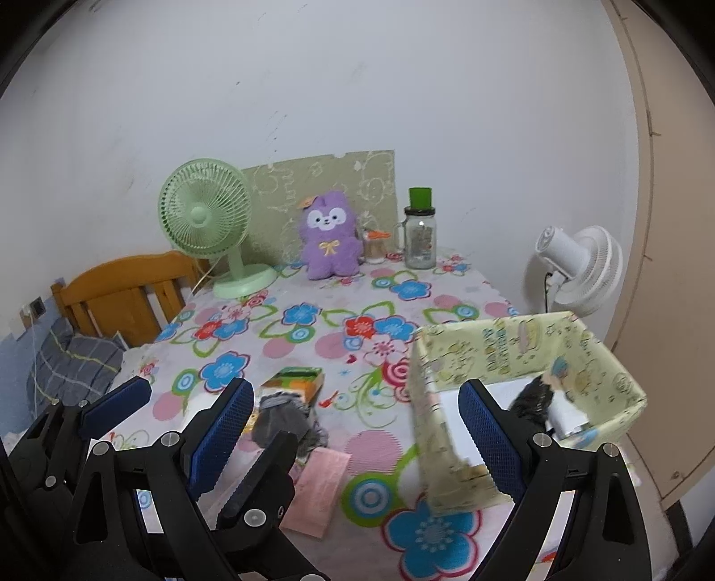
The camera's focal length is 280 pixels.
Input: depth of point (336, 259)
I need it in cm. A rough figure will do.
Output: Approximately 61 cm.
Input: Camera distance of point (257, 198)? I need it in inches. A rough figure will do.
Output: Roughly 26 in.
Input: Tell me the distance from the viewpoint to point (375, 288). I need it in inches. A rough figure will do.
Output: Point (375, 288) sits about 22 in away.
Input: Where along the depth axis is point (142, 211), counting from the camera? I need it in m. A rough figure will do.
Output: Somewhere near 0.64 m.
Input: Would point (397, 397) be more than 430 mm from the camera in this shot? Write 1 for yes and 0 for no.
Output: 0
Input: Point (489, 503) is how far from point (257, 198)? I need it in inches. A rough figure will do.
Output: approx 30 in
